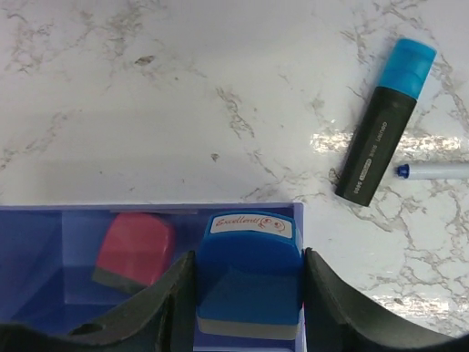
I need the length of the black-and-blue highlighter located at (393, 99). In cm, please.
10.5 cm
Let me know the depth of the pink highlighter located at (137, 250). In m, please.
0.226 m
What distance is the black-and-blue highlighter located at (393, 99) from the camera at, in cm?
21.9 cm
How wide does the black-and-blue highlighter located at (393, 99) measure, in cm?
2.7 cm
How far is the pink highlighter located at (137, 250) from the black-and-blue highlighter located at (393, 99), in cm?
18.6 cm
